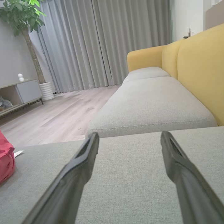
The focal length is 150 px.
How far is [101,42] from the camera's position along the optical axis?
11.622 ft

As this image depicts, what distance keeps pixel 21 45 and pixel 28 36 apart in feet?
0.77

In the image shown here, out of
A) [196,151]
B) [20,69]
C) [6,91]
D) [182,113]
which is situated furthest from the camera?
[20,69]

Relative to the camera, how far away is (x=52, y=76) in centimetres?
399.6

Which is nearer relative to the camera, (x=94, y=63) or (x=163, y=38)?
(x=163, y=38)

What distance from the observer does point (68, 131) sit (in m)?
1.59

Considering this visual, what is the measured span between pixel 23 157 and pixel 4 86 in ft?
8.03

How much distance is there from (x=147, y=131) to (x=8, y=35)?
134.22 inches

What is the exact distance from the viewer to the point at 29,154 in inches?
18.26

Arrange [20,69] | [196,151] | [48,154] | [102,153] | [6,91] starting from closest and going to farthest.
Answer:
[196,151] → [102,153] → [48,154] → [6,91] → [20,69]

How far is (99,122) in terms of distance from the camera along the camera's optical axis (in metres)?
0.69

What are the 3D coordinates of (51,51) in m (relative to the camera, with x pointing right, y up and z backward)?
(-1.384, 1.395, -3.807)

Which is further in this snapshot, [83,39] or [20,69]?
[83,39]

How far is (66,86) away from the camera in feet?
13.17

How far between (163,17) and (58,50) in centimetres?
241.1

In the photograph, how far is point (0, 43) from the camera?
2.80 meters

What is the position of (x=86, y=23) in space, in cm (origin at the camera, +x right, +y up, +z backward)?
(-53.2, 189.5, -347.8)

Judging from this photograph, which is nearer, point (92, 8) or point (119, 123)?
point (119, 123)

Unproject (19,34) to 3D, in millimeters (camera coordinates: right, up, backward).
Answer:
(-1778, 1499, -3222)

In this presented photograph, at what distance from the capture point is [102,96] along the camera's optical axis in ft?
9.12

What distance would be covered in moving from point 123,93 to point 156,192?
0.87 metres

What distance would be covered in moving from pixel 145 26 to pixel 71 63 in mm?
1872

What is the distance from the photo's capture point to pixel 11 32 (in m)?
3.06
